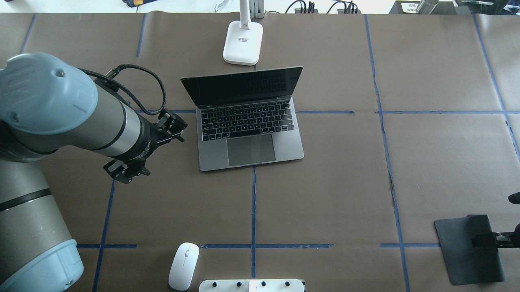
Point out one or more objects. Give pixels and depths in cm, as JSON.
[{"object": "grey laptop", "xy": [222, 102], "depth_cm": 89.5}, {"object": "white desk lamp", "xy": [242, 44], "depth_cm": 96.6}, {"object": "metal cup", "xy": [426, 7], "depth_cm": 107.5}]
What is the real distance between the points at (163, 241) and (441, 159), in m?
0.83
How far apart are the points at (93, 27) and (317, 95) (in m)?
0.83
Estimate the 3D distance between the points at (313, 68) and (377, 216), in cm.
51.1
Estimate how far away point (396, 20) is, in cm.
103.1
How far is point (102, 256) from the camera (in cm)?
73.9
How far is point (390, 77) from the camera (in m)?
0.94
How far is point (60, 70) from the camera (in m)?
0.26
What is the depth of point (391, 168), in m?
0.83
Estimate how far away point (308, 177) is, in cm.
82.4
